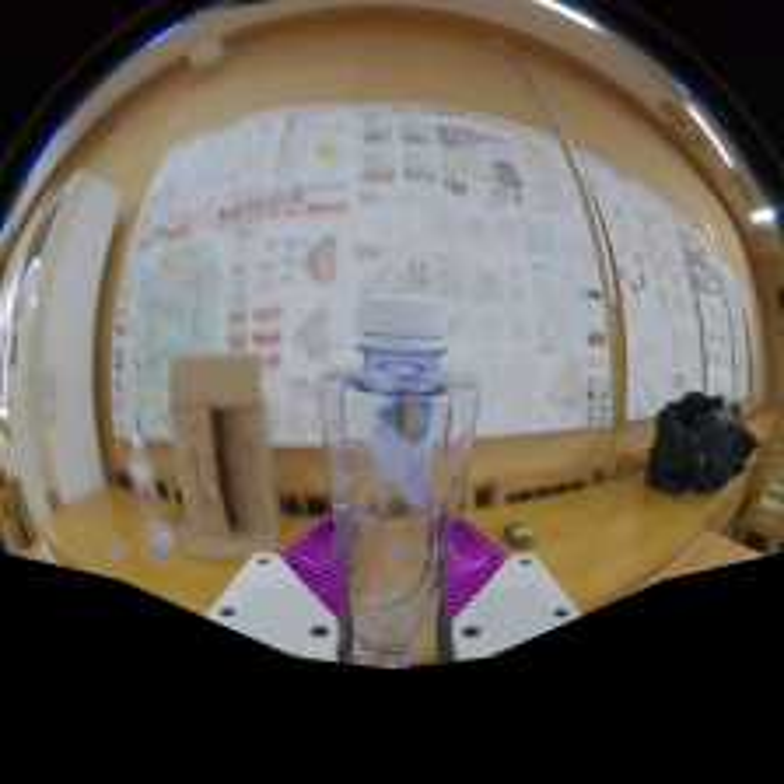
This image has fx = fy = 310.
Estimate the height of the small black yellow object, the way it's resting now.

1.4 in

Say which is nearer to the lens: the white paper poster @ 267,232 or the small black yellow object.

the small black yellow object

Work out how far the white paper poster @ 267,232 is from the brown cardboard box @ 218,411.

20.1 in

